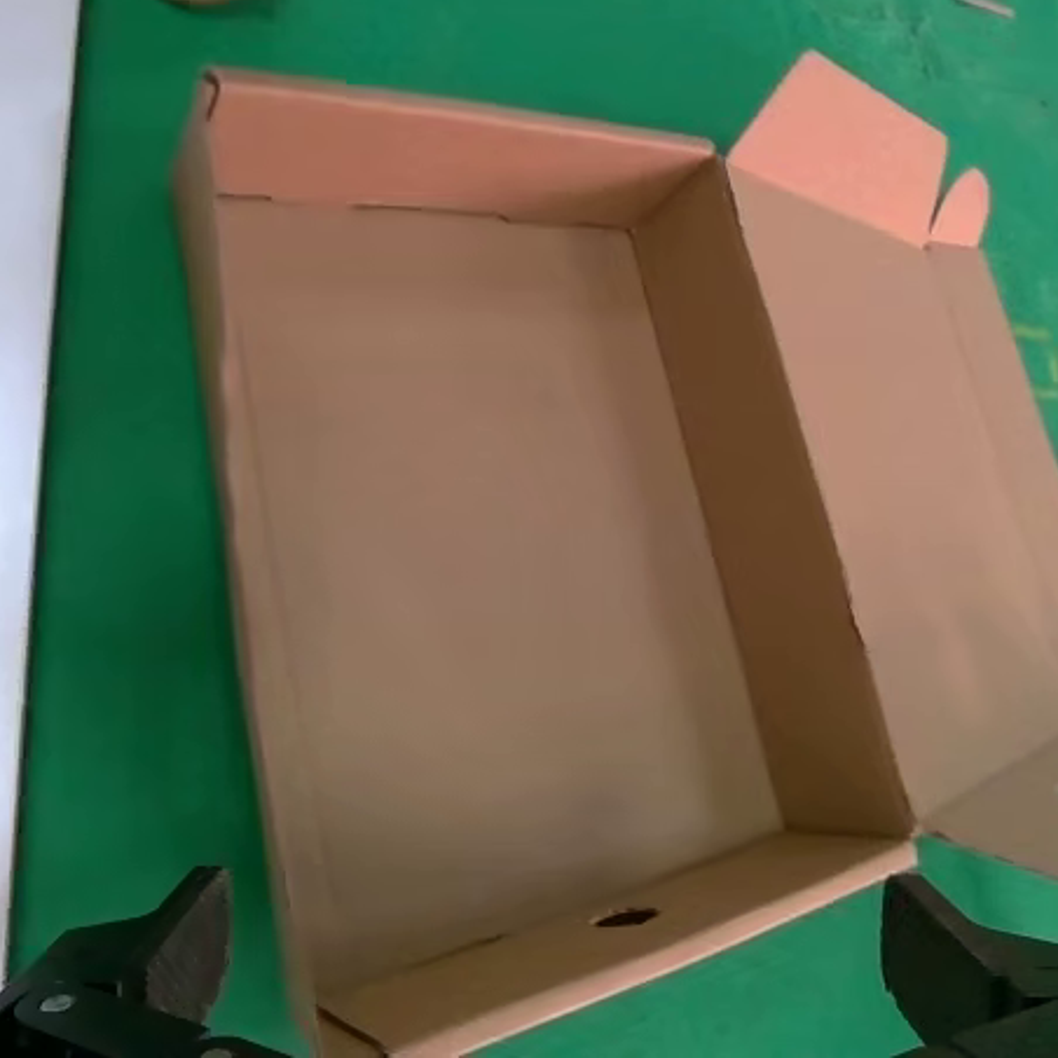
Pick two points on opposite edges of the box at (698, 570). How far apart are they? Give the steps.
Real size ≈ 24.2 cm
Endpoints: (631, 132), (754, 935)
Size in the image = √((754 − 631)² + (935 − 132)²) = 812 px
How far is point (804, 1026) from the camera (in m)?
0.29
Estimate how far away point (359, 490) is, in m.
0.27
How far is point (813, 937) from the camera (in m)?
0.31
